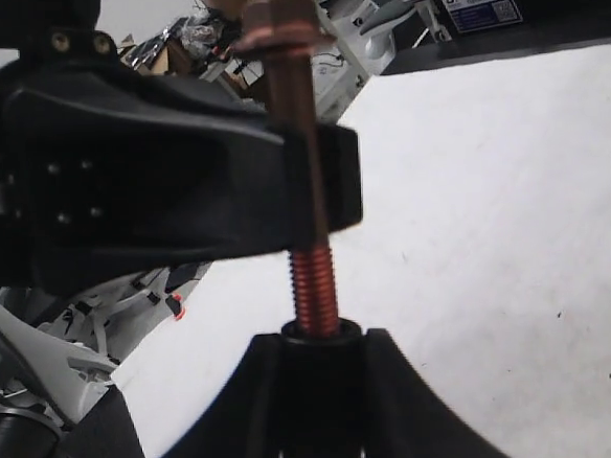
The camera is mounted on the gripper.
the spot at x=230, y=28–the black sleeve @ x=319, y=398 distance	232 cm
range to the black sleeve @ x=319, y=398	10 cm
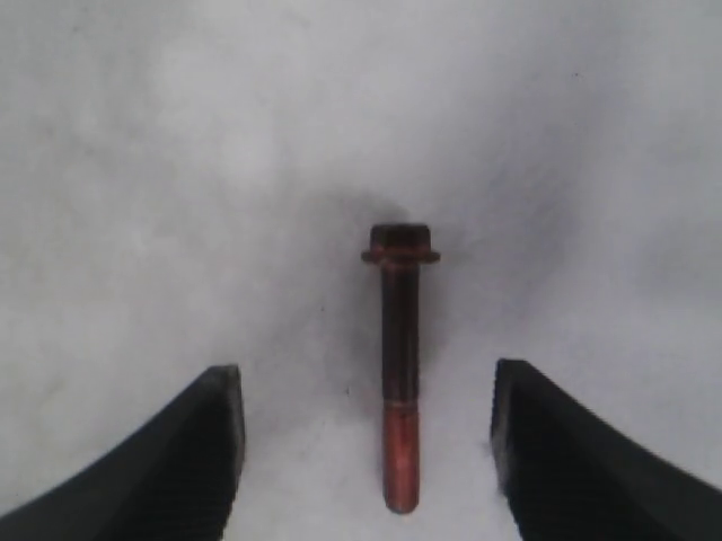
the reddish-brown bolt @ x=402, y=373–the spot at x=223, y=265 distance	6 cm
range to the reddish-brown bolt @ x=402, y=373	15 cm
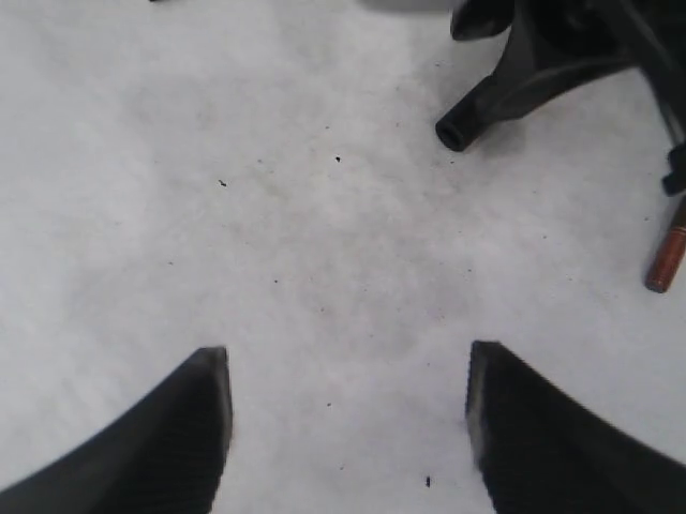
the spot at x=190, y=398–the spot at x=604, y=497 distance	6 cm
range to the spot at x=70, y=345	21 cm
